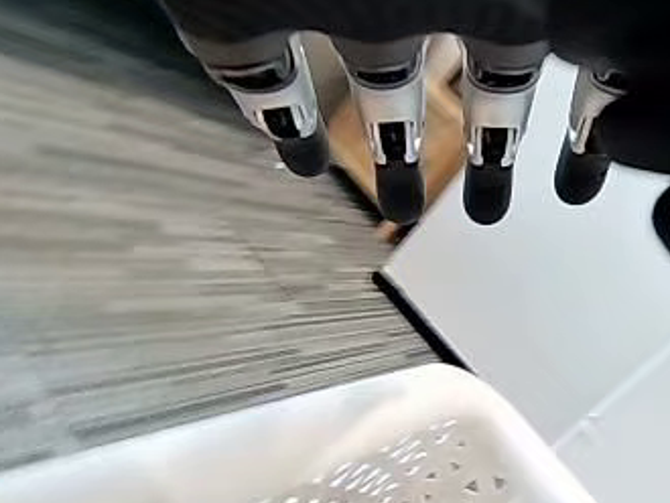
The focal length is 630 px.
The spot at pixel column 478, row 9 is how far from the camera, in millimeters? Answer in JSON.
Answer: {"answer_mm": 80}
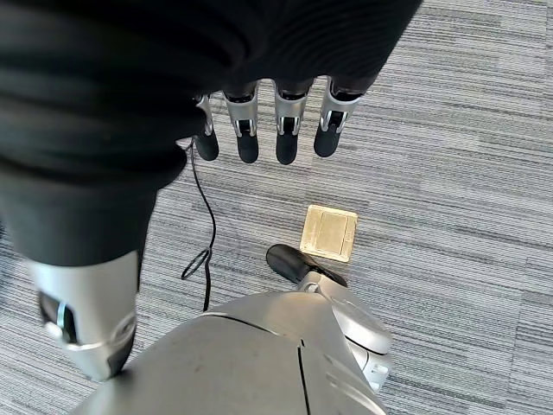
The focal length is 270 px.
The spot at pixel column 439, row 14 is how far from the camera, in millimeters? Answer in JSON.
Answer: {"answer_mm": 608}
